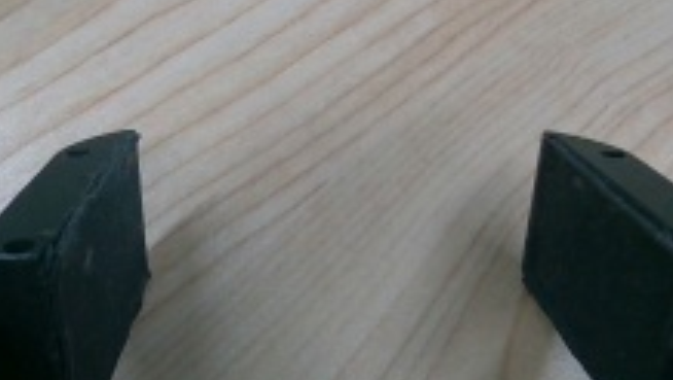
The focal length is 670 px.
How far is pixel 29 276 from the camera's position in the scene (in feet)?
0.209

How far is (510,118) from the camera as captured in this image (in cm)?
12.3

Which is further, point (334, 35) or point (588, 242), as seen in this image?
point (334, 35)

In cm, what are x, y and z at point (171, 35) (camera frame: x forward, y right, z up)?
(12.7, -3.2, 3.0)

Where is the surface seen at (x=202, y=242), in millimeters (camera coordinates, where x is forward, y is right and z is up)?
(109, -22, -9)

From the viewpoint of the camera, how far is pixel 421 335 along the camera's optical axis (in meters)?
0.104

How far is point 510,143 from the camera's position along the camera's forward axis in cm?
12.1

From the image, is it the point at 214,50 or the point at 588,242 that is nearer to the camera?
the point at 588,242

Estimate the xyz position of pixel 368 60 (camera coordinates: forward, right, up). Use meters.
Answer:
(0.127, 0.006, 0.024)

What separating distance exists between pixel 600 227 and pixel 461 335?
35 mm

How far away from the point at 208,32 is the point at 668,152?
0.087m

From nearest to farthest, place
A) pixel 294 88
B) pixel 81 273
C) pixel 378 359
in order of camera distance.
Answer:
pixel 81 273, pixel 378 359, pixel 294 88

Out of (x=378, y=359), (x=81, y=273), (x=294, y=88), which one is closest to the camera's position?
(x=81, y=273)

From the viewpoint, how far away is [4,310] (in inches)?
2.56

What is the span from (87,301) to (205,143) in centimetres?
4.9

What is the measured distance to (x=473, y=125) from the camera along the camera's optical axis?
0.401 ft

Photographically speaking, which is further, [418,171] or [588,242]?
[418,171]

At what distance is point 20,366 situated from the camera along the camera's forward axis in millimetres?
67

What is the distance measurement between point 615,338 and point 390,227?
0.046 metres

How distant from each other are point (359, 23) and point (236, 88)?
0.028m

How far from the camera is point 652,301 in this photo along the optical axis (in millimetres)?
66

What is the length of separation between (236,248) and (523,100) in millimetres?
59

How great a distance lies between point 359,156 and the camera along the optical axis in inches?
4.64
